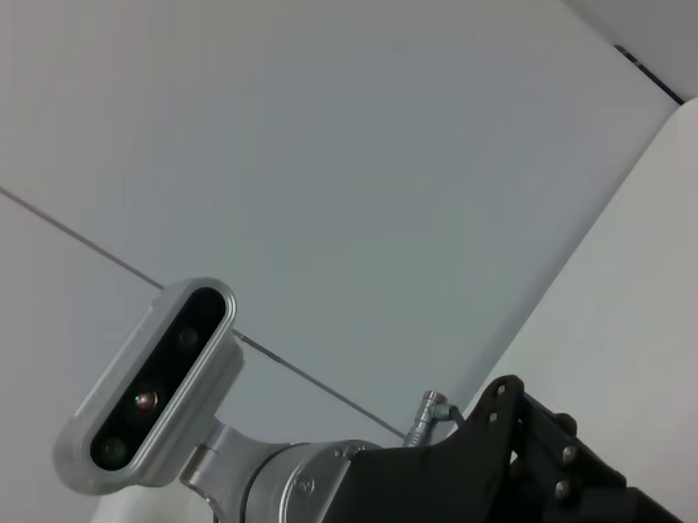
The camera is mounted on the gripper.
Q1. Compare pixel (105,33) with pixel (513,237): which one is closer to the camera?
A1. Pixel (105,33).

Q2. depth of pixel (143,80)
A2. 651 millimeters.

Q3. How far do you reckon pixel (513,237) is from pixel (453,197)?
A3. 71 millimeters.

